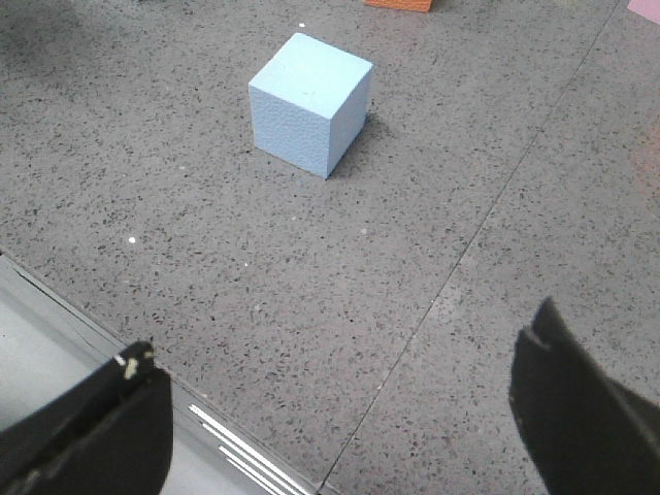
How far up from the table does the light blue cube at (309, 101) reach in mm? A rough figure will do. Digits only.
60
